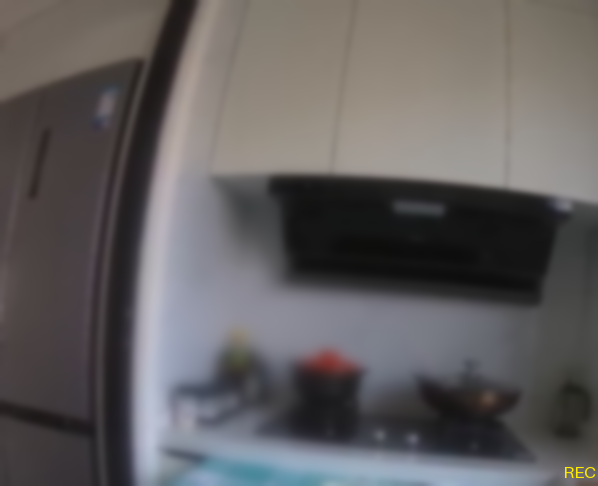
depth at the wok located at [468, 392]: 1.11 m
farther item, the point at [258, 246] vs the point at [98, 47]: the point at [258, 246]
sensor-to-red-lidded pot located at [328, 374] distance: 1.26 m
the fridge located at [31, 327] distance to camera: 1.22 m
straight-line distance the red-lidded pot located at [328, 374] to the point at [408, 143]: 0.69 m
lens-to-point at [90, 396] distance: 1.13 m
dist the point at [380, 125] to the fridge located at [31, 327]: 1.17 m
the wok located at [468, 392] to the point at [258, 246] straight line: 0.95 m
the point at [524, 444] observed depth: 1.12 m
